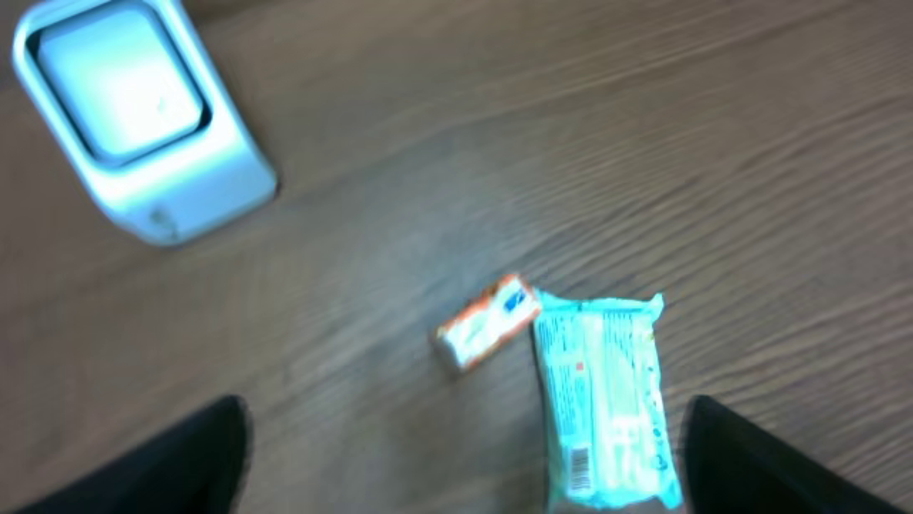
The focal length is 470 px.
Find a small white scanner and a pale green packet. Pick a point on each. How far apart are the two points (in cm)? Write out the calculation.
Small white scanner: at (116, 70), depth ≈ 25.2 cm
Pale green packet: at (609, 450), depth ≈ 27.0 cm
Offset across the image ≈ 35.1 cm
Depth offset = 27.0 − 25.2 = 1.8 cm
Distance = √(offset across the image² + depth offset²) = √(35.1² + 1.8²) = 35.1 cm
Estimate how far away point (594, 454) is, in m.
0.271
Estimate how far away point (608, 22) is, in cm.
35.8
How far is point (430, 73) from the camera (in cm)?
34.5
